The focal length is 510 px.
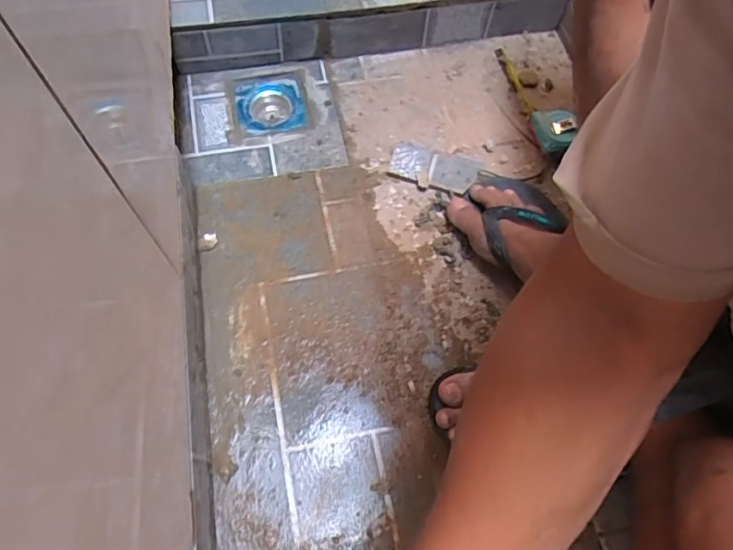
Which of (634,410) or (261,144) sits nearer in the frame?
(634,410)

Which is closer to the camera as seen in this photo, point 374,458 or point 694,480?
point 694,480

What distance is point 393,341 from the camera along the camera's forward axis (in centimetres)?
60.7

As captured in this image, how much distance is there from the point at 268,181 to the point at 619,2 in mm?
444

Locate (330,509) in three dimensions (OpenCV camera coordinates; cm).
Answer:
(-3.7, 24.2, 52.5)

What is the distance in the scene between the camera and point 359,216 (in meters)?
0.679

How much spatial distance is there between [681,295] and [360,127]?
57.3cm

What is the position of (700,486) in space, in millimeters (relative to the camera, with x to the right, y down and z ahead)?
(188, 119, 286)

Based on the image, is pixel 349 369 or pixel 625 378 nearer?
pixel 625 378

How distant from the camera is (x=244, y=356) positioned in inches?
23.10

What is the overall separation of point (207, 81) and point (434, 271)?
43.9 centimetres

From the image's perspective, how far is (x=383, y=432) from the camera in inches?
22.03

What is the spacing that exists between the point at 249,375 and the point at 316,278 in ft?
0.468

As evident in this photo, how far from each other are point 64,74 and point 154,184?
21.6 centimetres

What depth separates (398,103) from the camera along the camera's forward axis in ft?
2.517

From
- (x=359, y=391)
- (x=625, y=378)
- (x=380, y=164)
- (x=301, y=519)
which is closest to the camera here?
(x=625, y=378)

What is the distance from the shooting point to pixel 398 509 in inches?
20.78

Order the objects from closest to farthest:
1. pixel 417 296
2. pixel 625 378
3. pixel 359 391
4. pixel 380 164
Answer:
1. pixel 625 378
2. pixel 359 391
3. pixel 417 296
4. pixel 380 164

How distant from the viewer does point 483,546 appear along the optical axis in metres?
0.293

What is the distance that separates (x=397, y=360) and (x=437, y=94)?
425mm

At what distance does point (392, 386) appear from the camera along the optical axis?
58.3 cm

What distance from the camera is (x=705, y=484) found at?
28.4 cm

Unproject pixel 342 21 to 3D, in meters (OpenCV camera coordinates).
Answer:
(-0.034, -0.367, 0.738)
